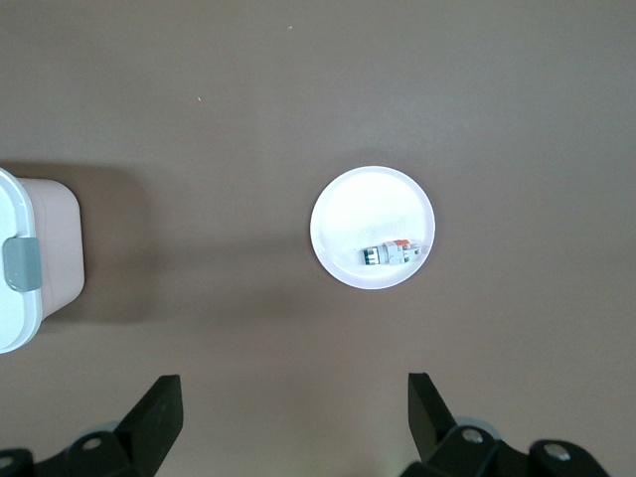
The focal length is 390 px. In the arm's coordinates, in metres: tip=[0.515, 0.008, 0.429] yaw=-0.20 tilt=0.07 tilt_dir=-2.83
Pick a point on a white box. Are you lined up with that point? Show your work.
White box: at (25, 257)
Where the gripper would land: (327, 236)
Offset right in the image ≈ -0.352 m
Offset up in the image ≈ 0.001 m
Image right, in the arm's axes = (cos(yaw), sin(yaw)) = (cos(-0.20), sin(-0.20)) = (0.980, -0.199)
Image up, in the arm's axes = (-sin(yaw), cos(yaw)) = (0.199, 0.980)
Move = offset right × image right + offset up × image up = -0.352 × (0.980, -0.199) + 0.001 × (0.199, 0.980) = (-0.345, 0.071) m
Goal = tip + move = (0.515, 0.008) + (-0.345, 0.071) = (0.170, 0.079) m
Length of the move = √((-0.345)² + 0.071²) = 0.352 m
Lined up (within 0.02 m)? 0.352 ≥ 0.02, so no
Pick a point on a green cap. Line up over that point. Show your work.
Green cap: at (370, 256)
Where the gripper would land: (327, 236)
Offset right in the image ≈ 0.064 m
Offset up in the image ≈ -0.028 m
Image right, in the arm's axes = (cos(yaw), sin(yaw)) = (cos(-0.20), sin(-0.20)) = (0.980, -0.199)
Image up, in the arm's axes = (-sin(yaw), cos(yaw)) = (0.199, 0.980)
Move = offset right × image right + offset up × image up = 0.064 × (0.980, -0.199) + (-0.028) × (0.199, 0.980) = (0.057, -0.040) m
Goal = tip + move = (0.515, 0.008) + (0.057, -0.040) = (0.572, -0.032) m
Length of the move = √(0.057² + (-0.040)²) = 0.070 m
Lined up to begin with (within 0.02 m)? 0.070 ≥ 0.02, so no
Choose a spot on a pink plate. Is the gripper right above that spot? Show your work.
Pink plate: at (358, 214)
Where the gripper would land: (327, 236)
Offset right in the image ≈ 0.047 m
Offset up in the image ≈ 0.034 m
Image right, in the arm's axes = (cos(yaw), sin(yaw)) = (cos(-0.20), sin(-0.20)) = (0.980, -0.199)
Image up, in the arm's axes = (-sin(yaw), cos(yaw)) = (0.199, 0.980)
Move = offset right × image right + offset up × image up = 0.047 × (0.980, -0.199) + 0.034 × (0.199, 0.980) = (0.053, 0.024) m
Goal = tip + move = (0.515, 0.008) + (0.053, 0.024) = (0.568, 0.032) m
Length of the move = √(0.053² + 0.024²) = 0.058 m
Lined up (within 0.02 m)? 0.058 ≥ 0.02, so no
